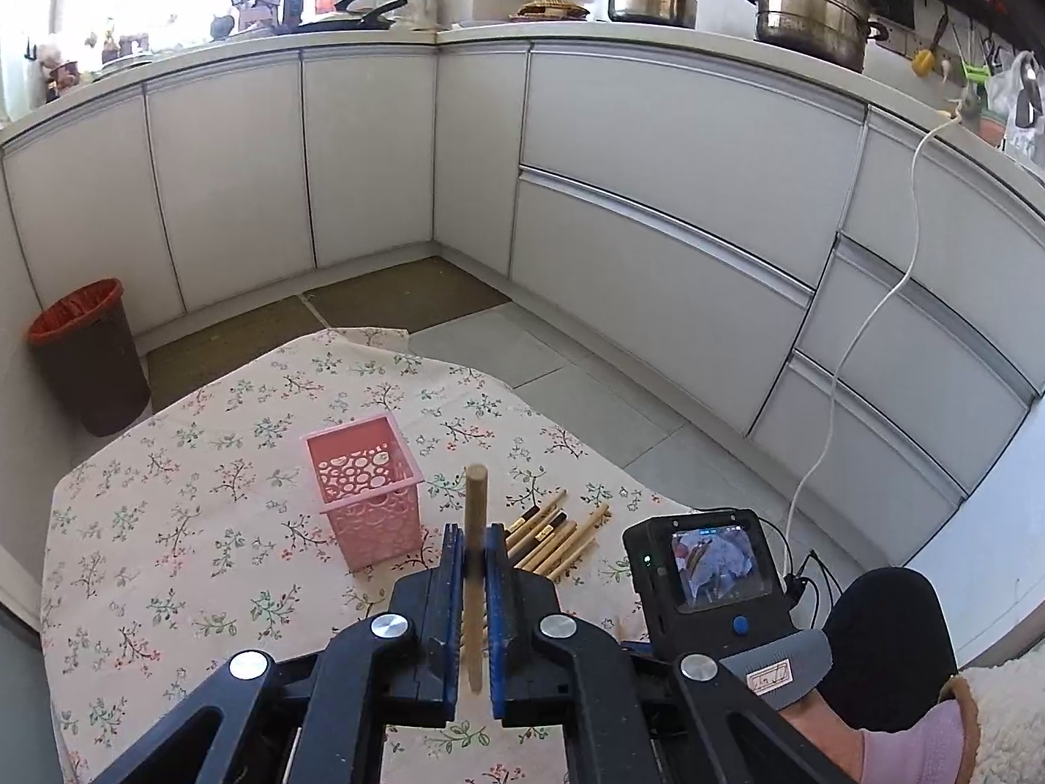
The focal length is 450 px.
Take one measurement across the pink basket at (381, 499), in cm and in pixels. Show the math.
Real size ≈ 11.6 cm
Opposite edges: (348, 423), (392, 556)
Apparent size = √((392 - 348)² + (556 - 423)²) = 140 px
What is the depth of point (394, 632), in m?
0.077
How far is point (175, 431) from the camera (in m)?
0.461
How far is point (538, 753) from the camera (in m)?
0.261
